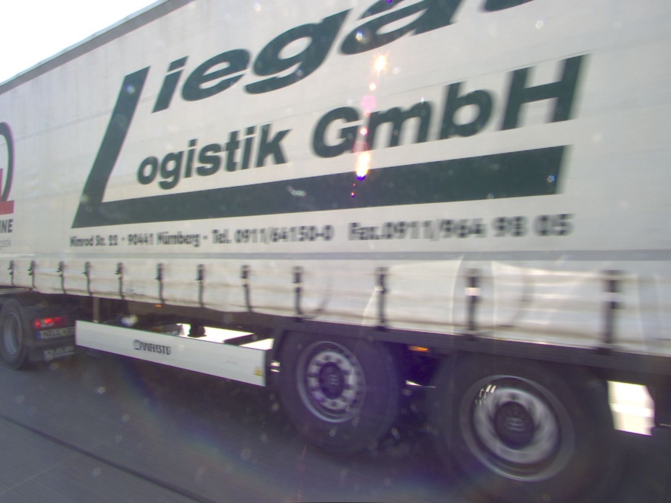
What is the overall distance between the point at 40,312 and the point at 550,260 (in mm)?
6025

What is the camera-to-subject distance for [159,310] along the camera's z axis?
15.8 feet

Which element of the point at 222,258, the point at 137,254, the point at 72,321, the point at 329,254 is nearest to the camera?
the point at 329,254

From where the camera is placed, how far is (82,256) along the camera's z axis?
15.9 feet

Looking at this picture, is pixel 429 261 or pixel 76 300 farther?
pixel 76 300

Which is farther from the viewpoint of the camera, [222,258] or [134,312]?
[134,312]

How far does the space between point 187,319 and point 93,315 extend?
2.18 m

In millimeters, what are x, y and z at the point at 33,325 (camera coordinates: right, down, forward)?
(-4316, 1022, 5878)

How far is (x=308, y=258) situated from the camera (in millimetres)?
3055

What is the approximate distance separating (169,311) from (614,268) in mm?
4457

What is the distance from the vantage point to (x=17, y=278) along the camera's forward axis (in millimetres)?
5729

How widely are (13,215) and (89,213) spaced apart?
204 cm

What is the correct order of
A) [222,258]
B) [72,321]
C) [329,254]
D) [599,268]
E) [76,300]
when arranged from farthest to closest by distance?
[76,300] > [72,321] > [222,258] > [329,254] > [599,268]

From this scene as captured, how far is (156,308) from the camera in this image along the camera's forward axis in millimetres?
4950

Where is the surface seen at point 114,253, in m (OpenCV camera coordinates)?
(-2.40, 0.03, 4.47)

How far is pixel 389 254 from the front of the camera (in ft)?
8.68

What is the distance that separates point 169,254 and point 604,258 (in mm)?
3540

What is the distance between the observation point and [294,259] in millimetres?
3136

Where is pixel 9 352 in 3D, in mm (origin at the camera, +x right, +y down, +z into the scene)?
(-5578, 1663, 7019)

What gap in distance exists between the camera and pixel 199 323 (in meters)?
4.55

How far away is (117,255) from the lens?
446 cm

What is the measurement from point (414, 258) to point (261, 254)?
1.36m

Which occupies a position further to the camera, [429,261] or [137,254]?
[137,254]
